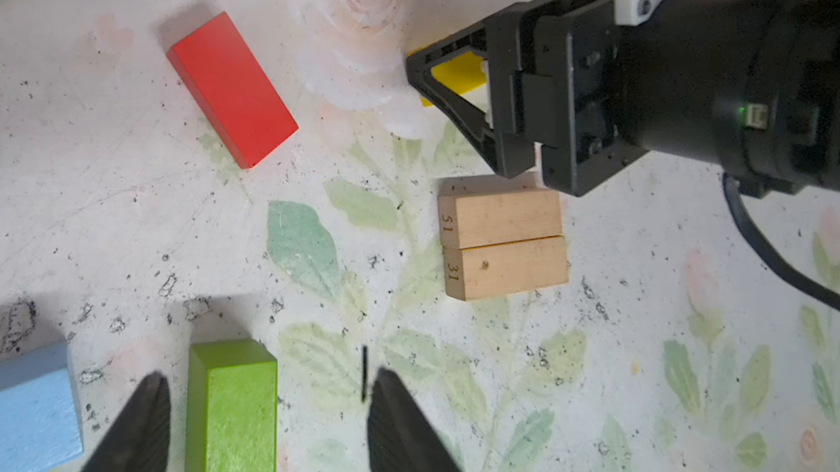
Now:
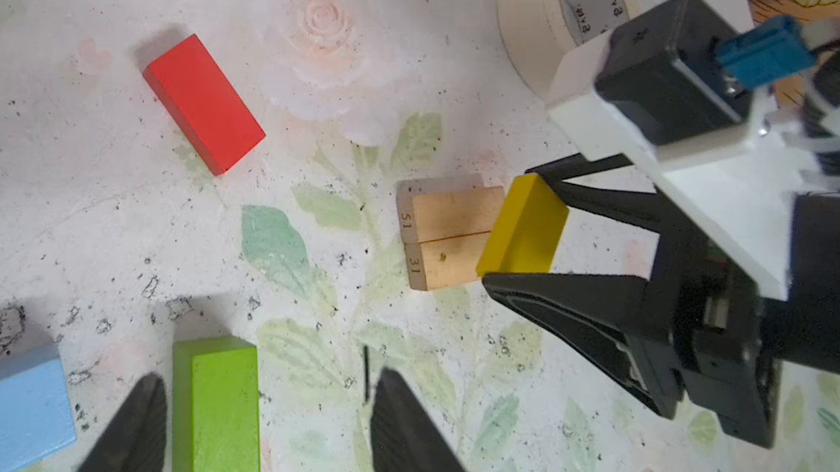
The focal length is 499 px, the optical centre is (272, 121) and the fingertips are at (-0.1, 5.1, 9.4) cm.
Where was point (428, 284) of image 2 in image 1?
[466, 294]
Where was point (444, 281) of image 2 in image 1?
[484, 291]
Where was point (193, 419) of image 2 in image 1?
[206, 427]
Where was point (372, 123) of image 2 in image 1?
[416, 114]
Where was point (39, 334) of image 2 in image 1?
[50, 331]
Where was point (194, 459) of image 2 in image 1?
out of view
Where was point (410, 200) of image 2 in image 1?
[453, 201]
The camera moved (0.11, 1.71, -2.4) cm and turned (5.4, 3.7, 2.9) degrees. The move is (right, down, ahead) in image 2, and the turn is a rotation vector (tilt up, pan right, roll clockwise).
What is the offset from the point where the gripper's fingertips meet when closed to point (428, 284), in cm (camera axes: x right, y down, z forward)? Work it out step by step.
Same point in image 1: (466, 294)
Lens distortion: small
With the camera's turn undone = (466, 294) rotated by (-5.4, -3.7, -2.9) degrees = (446, 334)
Shift in y = 334 − 284 = 50 px
Pixels from centre = 334 − 121 = 213 px
Depth = (focal length × move down − pixels from centre × move ahead) / shift = (499 × 1.71 − 213 × (-2.4)) / 50 = (853.29 − (-511.2)) / 50 = 1364.49 / 50 = 27.3 cm
Right of the camera ≈ 8.5 cm
Down from the camera ≈ 8.4 cm
From the fingertips = (right, down, depth) − fingertips = (8.5, 8.4, 27.3) − (-0.1, 5.1, 9.4) = (8.6, 3.3, 17.9) cm
Between the fingers? no
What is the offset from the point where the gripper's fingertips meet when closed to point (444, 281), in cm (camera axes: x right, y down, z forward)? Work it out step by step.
Same point in image 1: (484, 291)
Lens distortion: small
With the camera's turn undone = (484, 291) rotated by (-5.4, -3.7, -2.9) degrees = (463, 330)
Shift in y = 330 − 281 = 49 px
Pixels from centre = 330 − 121 = 209 px
Depth = (focal length × move down − pixels from centre × move ahead) / shift = (499 × 1.71 − 209 × (-2.4)) / 49 = (853.29 − (-501.6)) / 49 = 1354.89 / 49 = 27.7 cm
Right of the camera ≈ 9.6 cm
Down from the camera ≈ 8.4 cm
From the fingertips = (right, down, depth) − fingertips = (9.6, 8.4, 27.7) − (-0.1, 5.1, 9.4) = (9.7, 3.3, 18.3) cm
Between the fingers? no
